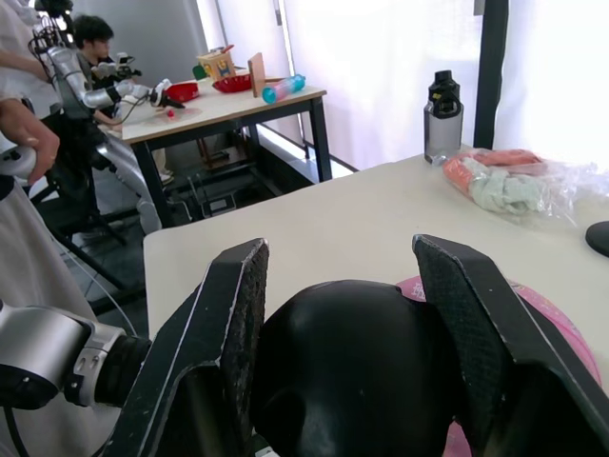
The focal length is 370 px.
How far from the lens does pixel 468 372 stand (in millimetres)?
67

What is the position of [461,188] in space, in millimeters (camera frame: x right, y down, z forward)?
(295, -70, 699)

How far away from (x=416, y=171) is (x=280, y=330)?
0.831 metres

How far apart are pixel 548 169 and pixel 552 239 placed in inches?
5.17

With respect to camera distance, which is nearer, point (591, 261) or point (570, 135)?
point (591, 261)

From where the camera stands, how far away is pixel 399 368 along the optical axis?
66mm

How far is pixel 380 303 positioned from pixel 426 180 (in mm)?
782

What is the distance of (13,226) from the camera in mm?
680

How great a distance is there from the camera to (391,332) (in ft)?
0.230

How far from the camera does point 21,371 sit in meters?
0.296

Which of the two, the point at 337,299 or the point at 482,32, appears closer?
the point at 337,299

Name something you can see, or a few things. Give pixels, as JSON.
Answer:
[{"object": "ball", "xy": [562, 324]}]

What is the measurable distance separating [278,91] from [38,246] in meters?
1.011

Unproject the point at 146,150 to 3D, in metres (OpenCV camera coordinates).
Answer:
(-0.571, -0.268, 1.334)

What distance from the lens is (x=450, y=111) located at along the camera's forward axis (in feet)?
2.631

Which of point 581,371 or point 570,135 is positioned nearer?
point 581,371

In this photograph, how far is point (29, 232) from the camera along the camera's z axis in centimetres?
71.0

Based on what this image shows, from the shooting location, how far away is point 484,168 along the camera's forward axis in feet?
2.271
